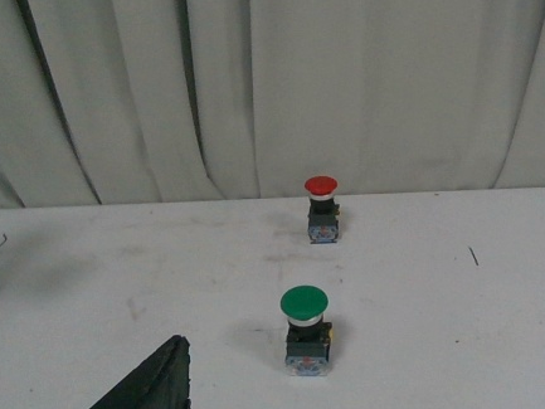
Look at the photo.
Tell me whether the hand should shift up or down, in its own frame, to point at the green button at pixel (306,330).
down
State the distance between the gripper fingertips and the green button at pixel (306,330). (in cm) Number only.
30.8
